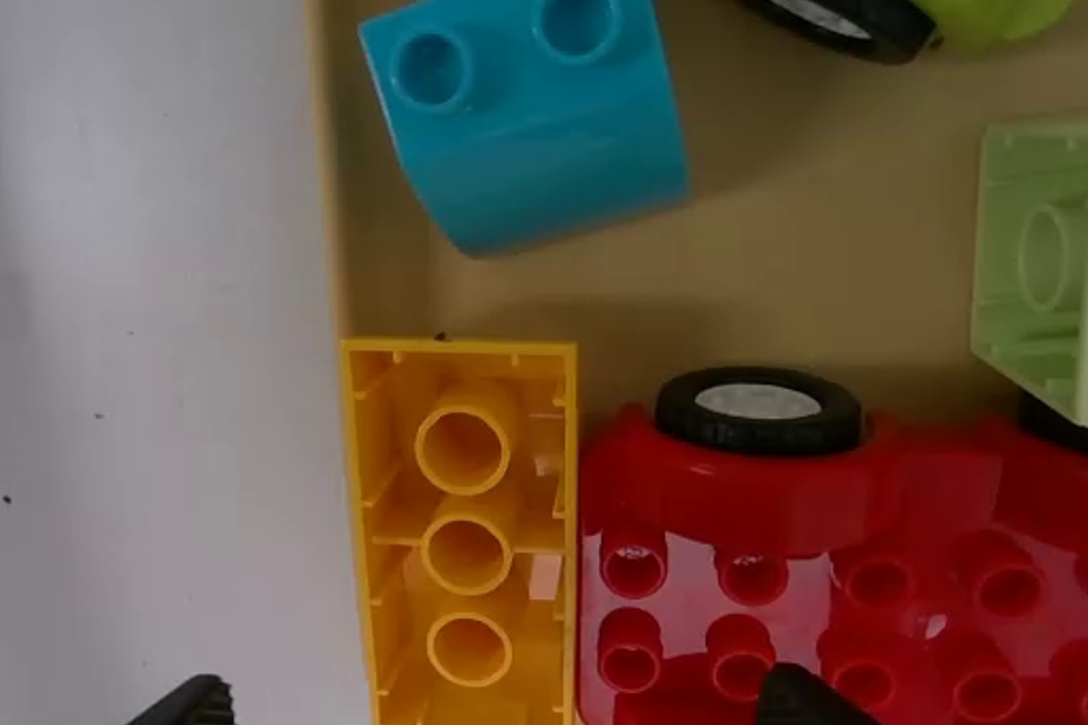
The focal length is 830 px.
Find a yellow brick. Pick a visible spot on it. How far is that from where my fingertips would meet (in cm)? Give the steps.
Where the fingertips would meet: at (496, 717), depth ≈ 9.5 cm
Yellow brick: at (470, 611), depth ≈ 12.3 cm
Forward = object depth - fingertip depth = 12.3 - 9.5 = 2.8 cm
Right of the fingertips ≈ -0.4 cm
Down from the fingertips ≈ -0.6 cm
Total distance = sqrt(forward^2 + right^2 + down^2) = sqrt(2.8^2 + (-0.4)^2 + (-0.6)^2) = 2.9 cm
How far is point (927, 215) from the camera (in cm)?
12.0
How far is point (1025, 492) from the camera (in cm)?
10.9
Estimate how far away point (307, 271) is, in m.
0.140
